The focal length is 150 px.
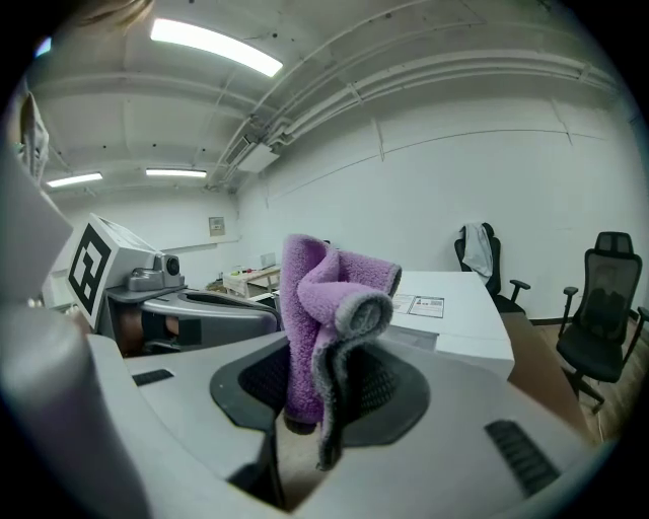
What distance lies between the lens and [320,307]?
0.07 m

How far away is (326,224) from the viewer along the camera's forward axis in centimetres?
235.6

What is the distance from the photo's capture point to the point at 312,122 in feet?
5.55

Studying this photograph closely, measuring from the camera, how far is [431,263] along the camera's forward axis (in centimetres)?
153.9

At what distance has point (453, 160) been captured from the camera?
1.21 metres

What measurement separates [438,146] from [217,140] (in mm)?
3644

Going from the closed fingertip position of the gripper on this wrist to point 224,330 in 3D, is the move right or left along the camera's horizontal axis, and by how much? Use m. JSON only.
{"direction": "left", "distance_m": 0.062}

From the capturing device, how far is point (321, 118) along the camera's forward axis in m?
1.62

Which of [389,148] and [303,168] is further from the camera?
[303,168]

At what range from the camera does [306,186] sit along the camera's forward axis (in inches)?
98.07

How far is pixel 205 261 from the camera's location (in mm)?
3593

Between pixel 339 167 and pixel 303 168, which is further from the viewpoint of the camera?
pixel 303 168

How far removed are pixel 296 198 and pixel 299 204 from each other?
15.0cm

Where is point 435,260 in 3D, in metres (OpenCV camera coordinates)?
(1.232, 0.021, 1.507)

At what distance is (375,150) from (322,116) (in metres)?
0.84

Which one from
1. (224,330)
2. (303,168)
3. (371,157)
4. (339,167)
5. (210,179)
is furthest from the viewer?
(210,179)

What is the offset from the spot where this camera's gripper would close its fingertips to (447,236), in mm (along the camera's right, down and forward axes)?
(1325, -285, 1288)

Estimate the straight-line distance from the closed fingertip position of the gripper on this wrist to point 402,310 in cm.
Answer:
15.0

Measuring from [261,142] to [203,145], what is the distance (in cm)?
138.5

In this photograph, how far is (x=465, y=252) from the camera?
1.17m

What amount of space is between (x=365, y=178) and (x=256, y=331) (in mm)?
2170

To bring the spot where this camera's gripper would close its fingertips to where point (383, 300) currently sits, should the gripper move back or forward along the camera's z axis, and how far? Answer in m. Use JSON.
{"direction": "back", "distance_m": 0.044}

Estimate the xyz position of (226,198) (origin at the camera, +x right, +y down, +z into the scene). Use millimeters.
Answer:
(-2980, -1815, 4009)

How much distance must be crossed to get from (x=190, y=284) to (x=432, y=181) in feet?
17.45

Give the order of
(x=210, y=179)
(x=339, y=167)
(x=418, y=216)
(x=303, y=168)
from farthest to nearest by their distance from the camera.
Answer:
(x=210, y=179), (x=303, y=168), (x=339, y=167), (x=418, y=216)

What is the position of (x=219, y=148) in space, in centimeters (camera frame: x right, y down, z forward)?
(-221.5, -230.0, 243.3)

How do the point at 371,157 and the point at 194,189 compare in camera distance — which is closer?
the point at 371,157
